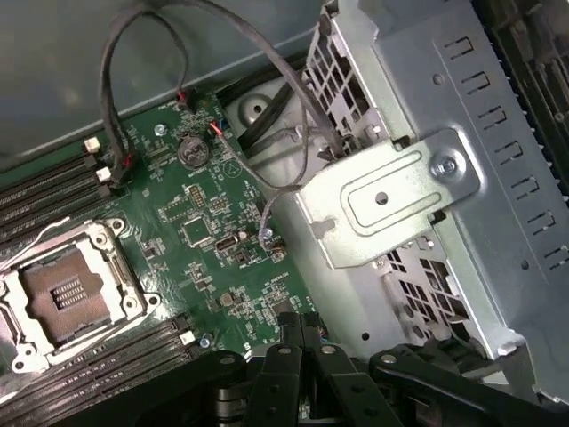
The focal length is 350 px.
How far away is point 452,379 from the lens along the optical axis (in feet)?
0.293

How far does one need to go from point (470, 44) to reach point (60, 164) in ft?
0.823

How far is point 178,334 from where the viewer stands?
0.230 metres

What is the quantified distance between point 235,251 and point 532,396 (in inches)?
7.13

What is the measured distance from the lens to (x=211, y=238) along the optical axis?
9.38 inches

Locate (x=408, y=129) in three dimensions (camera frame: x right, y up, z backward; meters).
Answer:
(0.061, 0.043, -0.171)

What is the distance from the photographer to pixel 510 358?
168 mm

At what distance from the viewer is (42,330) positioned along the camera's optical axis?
0.728 feet

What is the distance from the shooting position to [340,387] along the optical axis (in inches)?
3.29

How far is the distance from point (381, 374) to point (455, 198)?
0.346 feet

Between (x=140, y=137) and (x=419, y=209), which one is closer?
(x=419, y=209)

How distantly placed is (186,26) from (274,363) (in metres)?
0.165

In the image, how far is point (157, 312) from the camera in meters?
0.233

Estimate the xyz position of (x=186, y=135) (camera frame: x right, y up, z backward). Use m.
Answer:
(-0.065, 0.055, -0.232)

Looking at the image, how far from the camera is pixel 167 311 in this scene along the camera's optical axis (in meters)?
0.234

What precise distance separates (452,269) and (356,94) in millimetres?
101

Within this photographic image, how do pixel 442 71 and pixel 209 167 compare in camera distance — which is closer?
pixel 442 71

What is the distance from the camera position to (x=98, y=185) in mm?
227

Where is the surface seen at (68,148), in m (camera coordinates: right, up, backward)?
(-0.142, 0.046, -0.230)

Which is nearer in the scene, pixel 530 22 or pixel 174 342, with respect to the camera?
pixel 530 22

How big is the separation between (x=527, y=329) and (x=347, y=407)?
5.65 inches
